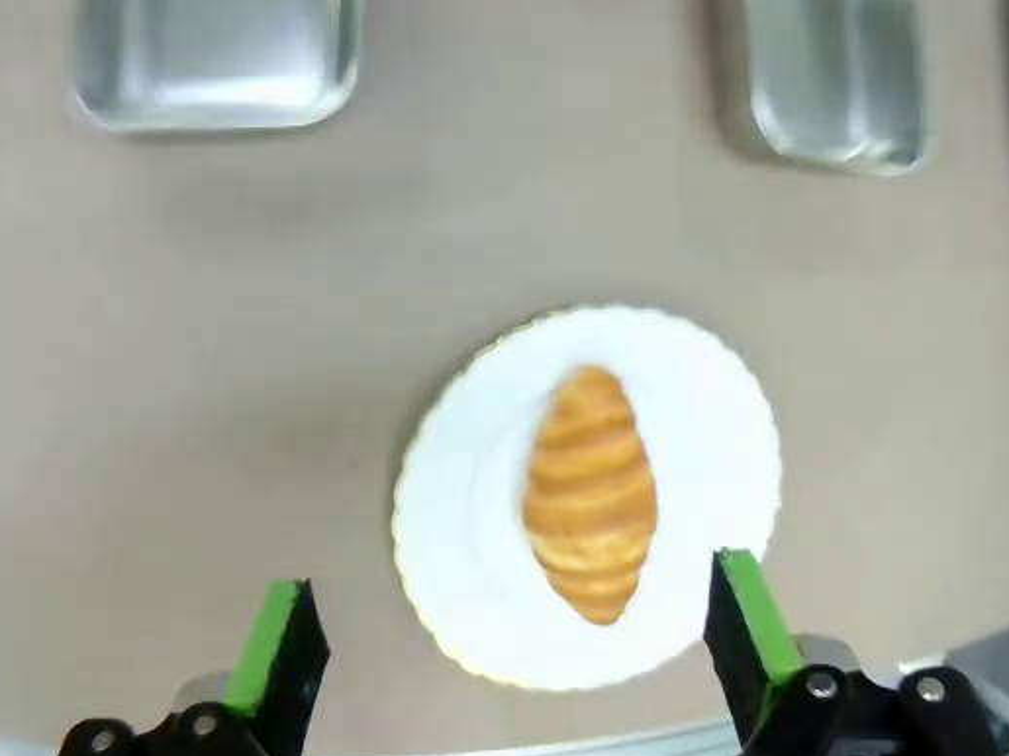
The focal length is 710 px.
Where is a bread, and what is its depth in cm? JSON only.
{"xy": [590, 506], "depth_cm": 33.5}
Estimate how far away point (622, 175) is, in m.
0.356
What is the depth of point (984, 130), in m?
0.396
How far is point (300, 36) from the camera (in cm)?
31.6
